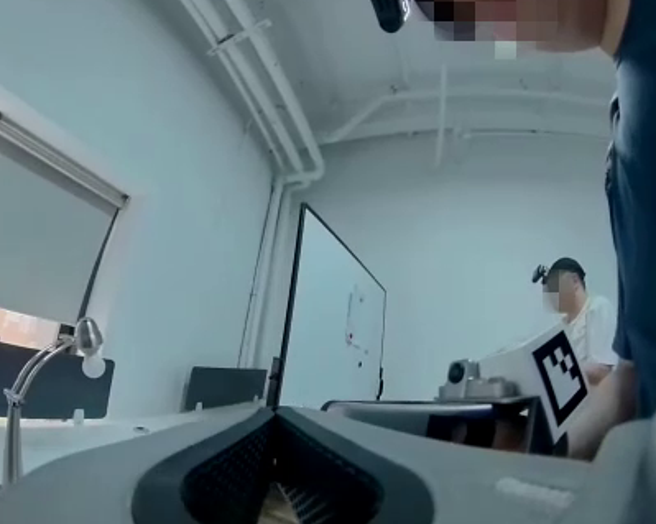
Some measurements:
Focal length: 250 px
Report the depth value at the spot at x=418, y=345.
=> The spot at x=418, y=345 appears at a camera distance of 5.8 ft.
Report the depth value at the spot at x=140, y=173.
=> The spot at x=140, y=173 appears at a camera distance of 3.1 ft.
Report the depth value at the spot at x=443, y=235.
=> The spot at x=443, y=235 appears at a camera distance of 6.9 ft.
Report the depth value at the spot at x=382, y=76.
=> The spot at x=382, y=76 appears at a camera distance of 7.0 ft.
